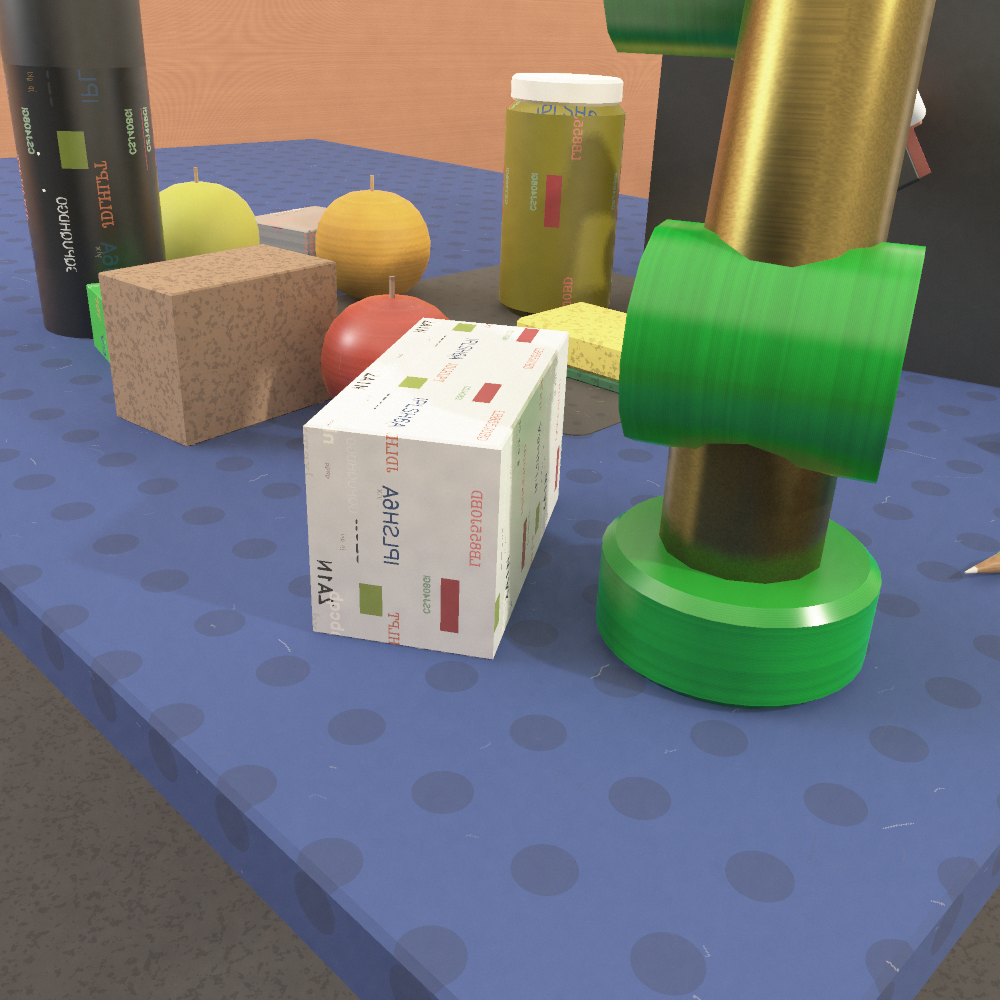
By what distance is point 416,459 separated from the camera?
0.300 metres

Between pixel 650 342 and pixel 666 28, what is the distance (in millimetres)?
125

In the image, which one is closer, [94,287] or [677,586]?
[677,586]

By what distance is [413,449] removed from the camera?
299mm

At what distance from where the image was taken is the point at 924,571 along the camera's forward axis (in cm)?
38.8

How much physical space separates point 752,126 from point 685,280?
0.045 metres

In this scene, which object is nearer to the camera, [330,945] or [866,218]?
[330,945]

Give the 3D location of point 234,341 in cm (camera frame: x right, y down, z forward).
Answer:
(-12.2, -7.3, 47.3)

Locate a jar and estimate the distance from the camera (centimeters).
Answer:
[560, 191], 64.0 centimeters

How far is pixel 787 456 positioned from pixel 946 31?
380 millimetres

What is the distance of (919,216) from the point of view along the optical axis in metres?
0.579

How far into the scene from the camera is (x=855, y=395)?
26.3 centimetres

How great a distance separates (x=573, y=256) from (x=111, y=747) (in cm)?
98.5

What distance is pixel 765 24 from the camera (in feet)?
0.904

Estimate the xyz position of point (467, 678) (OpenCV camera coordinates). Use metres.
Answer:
(-0.010, 0.055, 0.315)

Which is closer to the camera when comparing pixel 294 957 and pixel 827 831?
pixel 827 831

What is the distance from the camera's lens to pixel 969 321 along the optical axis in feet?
1.921

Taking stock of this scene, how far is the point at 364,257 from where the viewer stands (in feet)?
2.202
